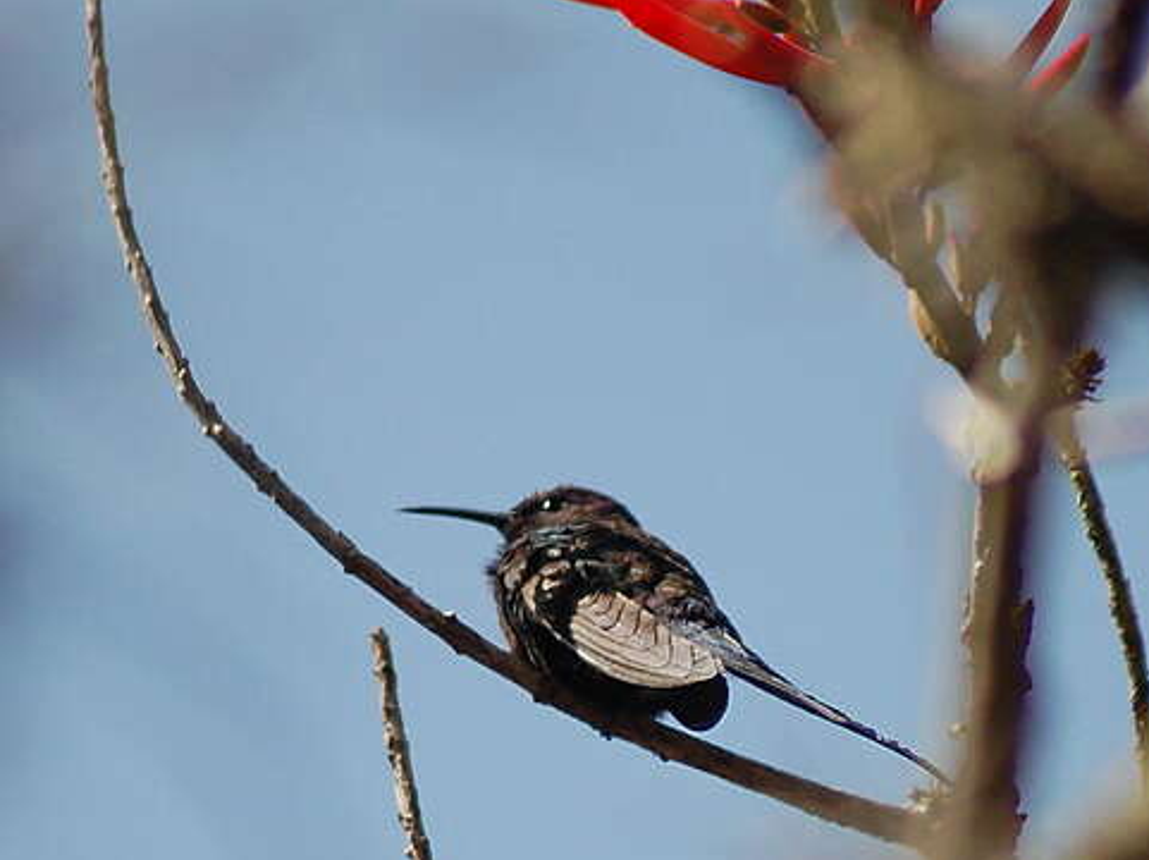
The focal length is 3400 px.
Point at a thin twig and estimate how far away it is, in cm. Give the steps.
Location: (373, 572)
Opposite edges: (87, 63), (911, 844)
Apparent span = √((911 − 87)² + (844 − 63)²) = 1135 px
Real span ≈ 28.2 cm
Depth = focal length × real span ÷ apparent span = 3400 × 28.2 ÷ 1135 = 84.5 cm
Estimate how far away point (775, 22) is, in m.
0.769
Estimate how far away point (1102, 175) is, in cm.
52.9
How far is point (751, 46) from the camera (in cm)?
75.3
